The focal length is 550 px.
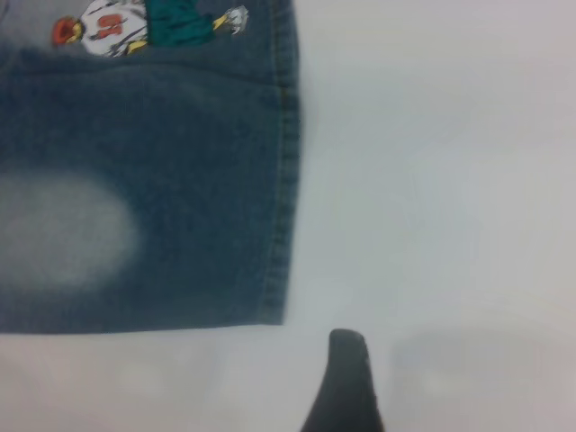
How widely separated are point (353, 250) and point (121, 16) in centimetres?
29.5

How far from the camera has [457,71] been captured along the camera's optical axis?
45.1 centimetres

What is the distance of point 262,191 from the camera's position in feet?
1.466

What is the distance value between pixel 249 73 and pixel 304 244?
0.514 ft

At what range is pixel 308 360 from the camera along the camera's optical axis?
1.372 ft

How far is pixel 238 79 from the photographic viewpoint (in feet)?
1.546

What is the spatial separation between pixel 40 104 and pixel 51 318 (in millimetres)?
188

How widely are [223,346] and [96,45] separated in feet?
0.950

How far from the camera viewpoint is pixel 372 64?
0.461m

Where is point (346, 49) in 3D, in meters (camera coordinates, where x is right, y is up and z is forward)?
(0.054, 0.146, 0.466)

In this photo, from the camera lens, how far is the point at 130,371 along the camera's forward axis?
43.6cm

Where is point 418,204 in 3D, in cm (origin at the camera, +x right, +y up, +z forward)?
(10.7, 1.3, 43.3)

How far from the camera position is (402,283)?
422mm

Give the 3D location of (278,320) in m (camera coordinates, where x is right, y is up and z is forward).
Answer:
(-0.004, -0.078, 0.426)

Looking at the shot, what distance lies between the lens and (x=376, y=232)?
432 mm

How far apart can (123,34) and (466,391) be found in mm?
411

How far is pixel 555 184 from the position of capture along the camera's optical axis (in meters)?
0.423

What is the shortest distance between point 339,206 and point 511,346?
0.163 metres
